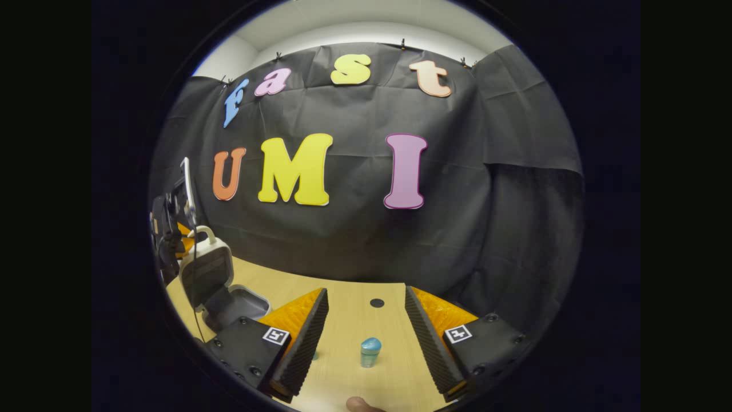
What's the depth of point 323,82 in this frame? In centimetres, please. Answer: 60.9
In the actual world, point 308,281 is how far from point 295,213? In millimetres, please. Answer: 342
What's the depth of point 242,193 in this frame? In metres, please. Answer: 0.729
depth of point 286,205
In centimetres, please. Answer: 69.1
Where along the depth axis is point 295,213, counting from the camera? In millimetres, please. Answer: 689
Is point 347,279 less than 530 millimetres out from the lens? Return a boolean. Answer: False
